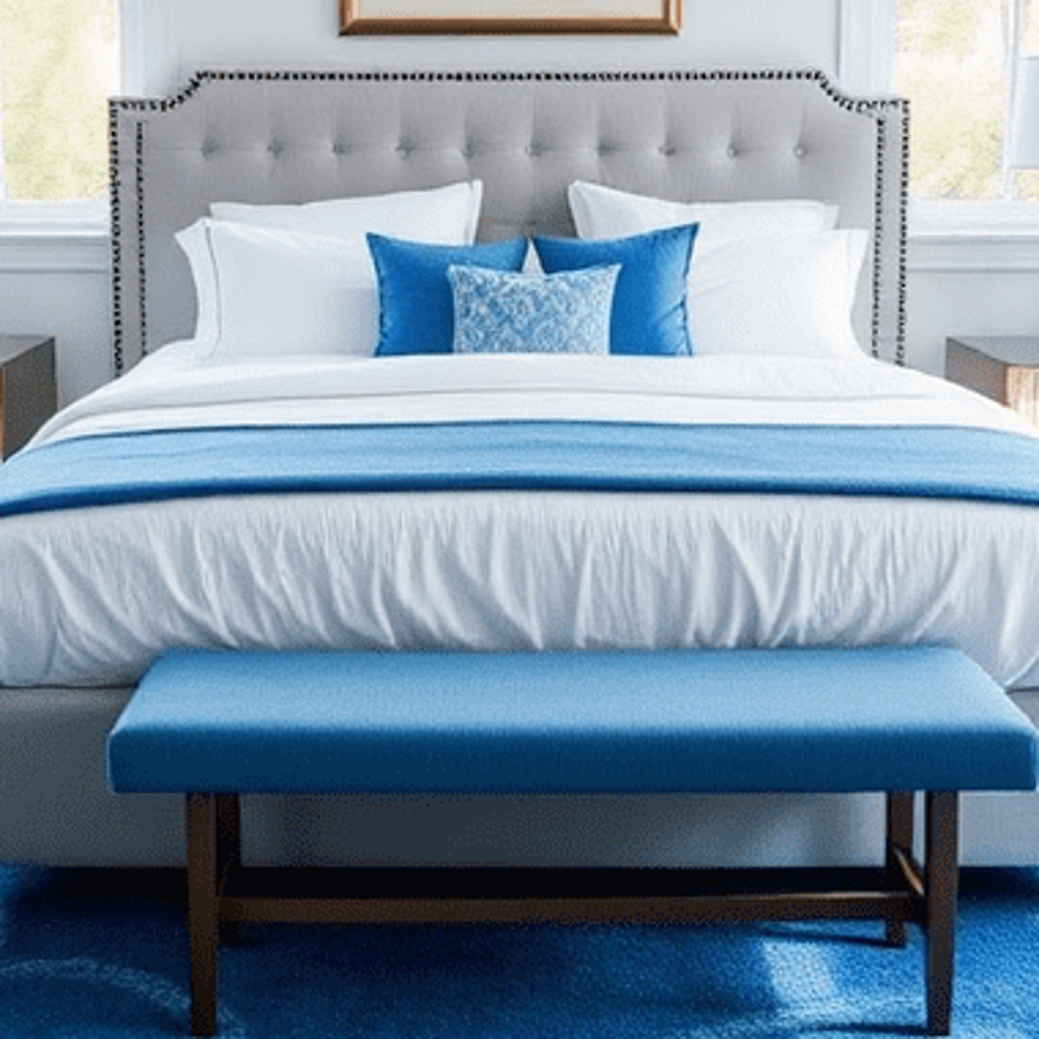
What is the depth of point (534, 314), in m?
4.539
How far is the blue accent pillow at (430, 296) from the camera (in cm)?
469.1
